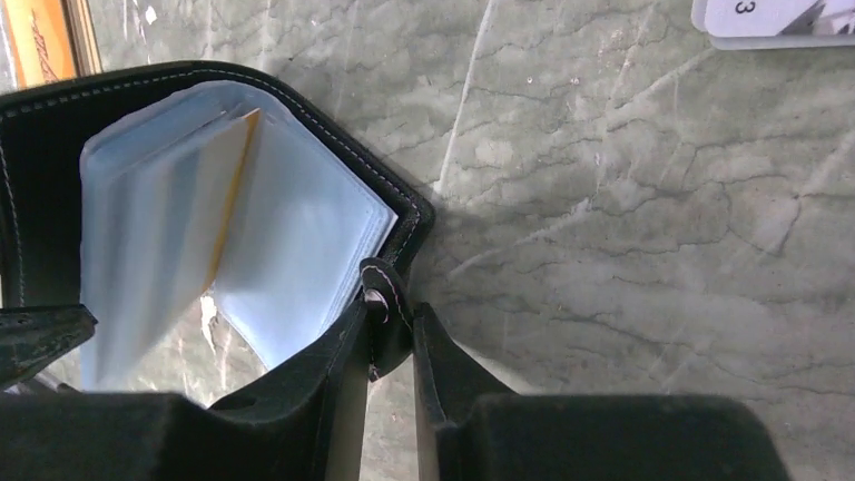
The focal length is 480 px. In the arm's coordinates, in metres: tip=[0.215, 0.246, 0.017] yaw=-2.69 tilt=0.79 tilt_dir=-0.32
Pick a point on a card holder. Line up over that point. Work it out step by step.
Card holder: pixel (35, 125)
Spot straight below the gripper: (407, 301)
Offset right in the picture ≈ -0.052 m
Offset up in the picture ≈ 0.058 m
Picture right, in the arm's axes = (cos(yaw), sin(yaw)) = (cos(-2.69), sin(-2.69)) = (-0.900, -0.436)
Picture up, in the arm's axes = (-sin(yaw), cos(yaw)) = (0.436, -0.900)
Move = offset right × picture right + offset up × picture up = -0.052 × (-0.900, -0.436) + 0.058 × (0.436, -0.900) = (0.072, -0.030) m
Goal = tip + move = (0.215, 0.246) + (0.072, -0.030) = (0.287, 0.216) m
Distance to move = √(0.072² + (-0.030)²) = 0.078 m
Lined up already (within 0.02 m)? 0.078 ≥ 0.02, so no
